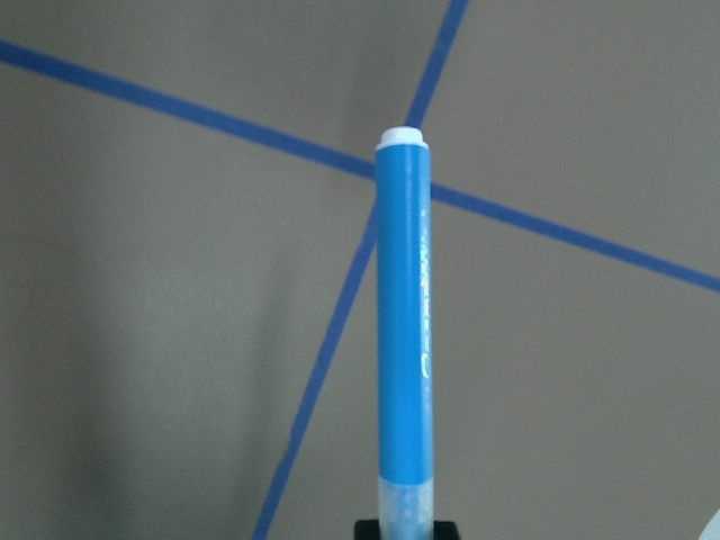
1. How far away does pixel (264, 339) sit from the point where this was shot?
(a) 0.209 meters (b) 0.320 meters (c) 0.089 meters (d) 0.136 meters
b
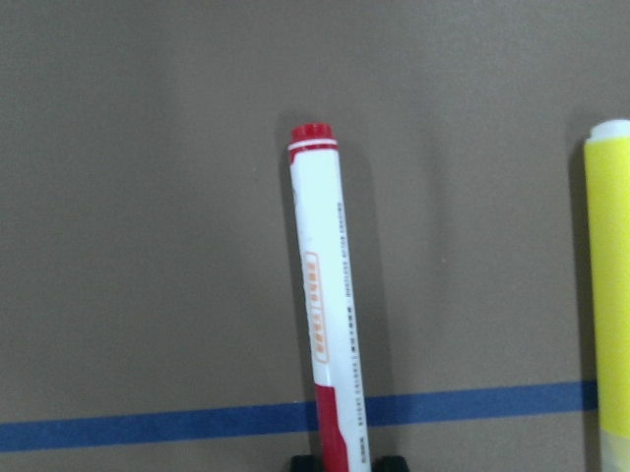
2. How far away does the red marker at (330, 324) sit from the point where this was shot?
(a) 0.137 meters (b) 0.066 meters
a
